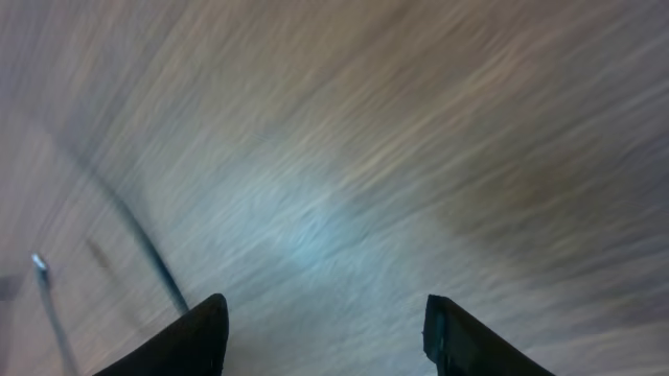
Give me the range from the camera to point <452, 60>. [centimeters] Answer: Depth: 13.0 centimeters.
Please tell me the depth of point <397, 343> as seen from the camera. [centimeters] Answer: Maybe 15.1 centimeters.
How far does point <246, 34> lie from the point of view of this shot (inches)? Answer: I'd estimate 7.1 inches.
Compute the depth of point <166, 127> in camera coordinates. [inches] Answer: Close to 8.8 inches.
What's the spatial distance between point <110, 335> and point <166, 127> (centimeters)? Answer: Close to 19.3 centimeters.
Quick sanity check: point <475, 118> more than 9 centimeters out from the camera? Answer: yep
